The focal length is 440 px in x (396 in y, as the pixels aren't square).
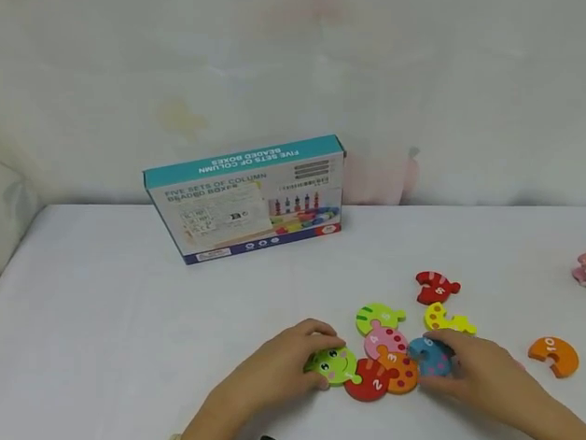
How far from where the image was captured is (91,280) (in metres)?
0.61

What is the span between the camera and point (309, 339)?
45.5 centimetres

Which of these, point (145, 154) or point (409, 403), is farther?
point (145, 154)

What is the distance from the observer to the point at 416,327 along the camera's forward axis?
511 mm

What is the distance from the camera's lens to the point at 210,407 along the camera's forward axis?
38.5 cm

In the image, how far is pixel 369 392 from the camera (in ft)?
1.51

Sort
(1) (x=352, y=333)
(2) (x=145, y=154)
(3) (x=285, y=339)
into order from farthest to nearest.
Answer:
1. (2) (x=145, y=154)
2. (1) (x=352, y=333)
3. (3) (x=285, y=339)

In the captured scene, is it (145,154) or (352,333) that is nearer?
(352,333)

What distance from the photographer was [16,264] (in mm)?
638

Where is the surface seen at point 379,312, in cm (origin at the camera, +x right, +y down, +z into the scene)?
(10.7, 12.6, 52.8)

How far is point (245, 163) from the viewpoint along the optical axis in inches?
19.69

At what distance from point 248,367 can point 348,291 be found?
0.19m

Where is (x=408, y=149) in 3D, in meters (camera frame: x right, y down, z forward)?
(0.160, -0.106, 0.610)

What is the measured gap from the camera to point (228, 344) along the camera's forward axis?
0.54 metres

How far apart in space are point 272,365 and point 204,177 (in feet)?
0.78

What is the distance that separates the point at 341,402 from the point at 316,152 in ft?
1.01

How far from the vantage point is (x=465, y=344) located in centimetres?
41.8

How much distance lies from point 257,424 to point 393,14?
486 millimetres

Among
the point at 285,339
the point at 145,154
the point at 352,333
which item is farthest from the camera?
the point at 145,154

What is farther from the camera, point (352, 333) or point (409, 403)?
point (352, 333)

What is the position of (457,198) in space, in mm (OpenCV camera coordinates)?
(253, -36, 669)

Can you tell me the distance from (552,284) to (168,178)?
49.6 centimetres

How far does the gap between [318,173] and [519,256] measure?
0.31 meters
